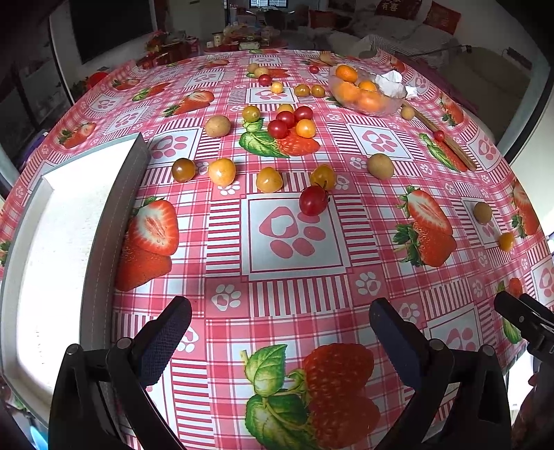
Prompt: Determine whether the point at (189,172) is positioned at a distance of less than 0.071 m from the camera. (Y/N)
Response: N.

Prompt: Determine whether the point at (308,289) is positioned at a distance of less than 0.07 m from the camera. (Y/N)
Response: N.

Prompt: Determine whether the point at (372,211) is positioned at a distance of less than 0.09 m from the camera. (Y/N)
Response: N.

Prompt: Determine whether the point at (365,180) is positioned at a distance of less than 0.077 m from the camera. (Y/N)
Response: N.

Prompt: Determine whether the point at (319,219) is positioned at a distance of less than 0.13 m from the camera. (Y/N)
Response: N.

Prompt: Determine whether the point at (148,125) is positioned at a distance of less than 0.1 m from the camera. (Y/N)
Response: N.

